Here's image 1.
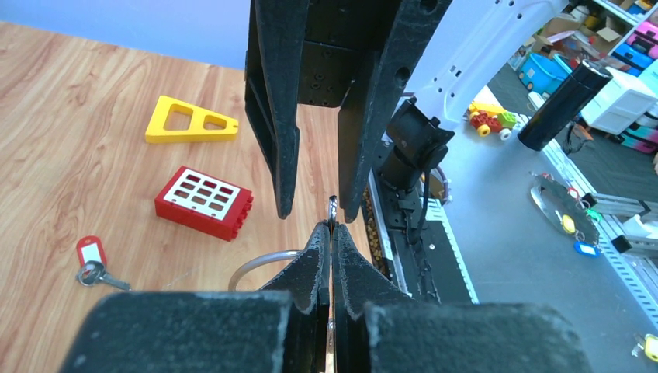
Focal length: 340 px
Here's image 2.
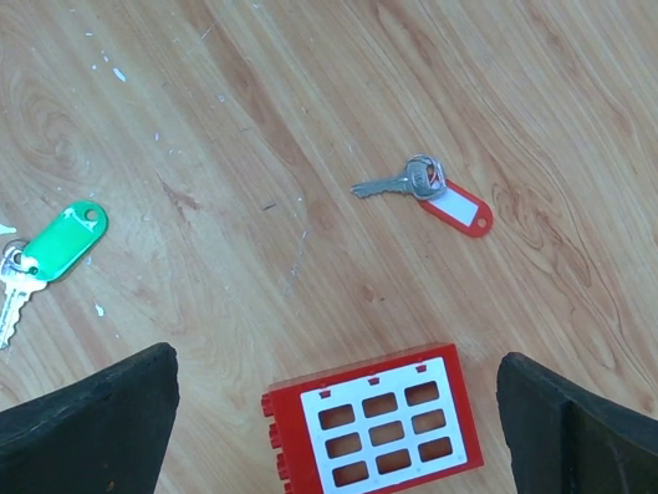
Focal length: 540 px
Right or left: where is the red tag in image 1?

left

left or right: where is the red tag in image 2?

right

